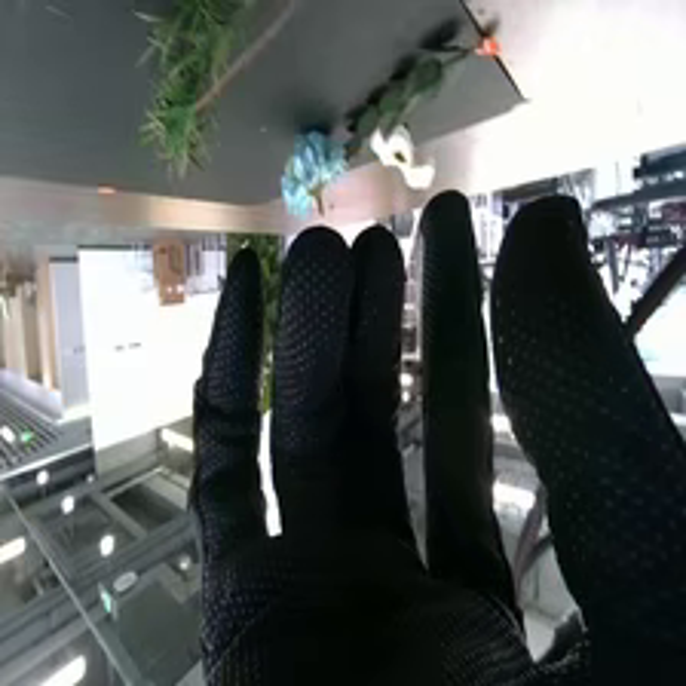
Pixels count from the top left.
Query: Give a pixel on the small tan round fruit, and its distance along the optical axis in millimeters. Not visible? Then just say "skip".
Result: skip
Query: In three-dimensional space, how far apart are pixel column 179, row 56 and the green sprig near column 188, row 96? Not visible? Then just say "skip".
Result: ~8 mm
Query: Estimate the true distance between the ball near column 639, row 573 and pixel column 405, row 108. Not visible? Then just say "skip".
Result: skip
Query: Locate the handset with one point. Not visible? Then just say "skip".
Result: skip
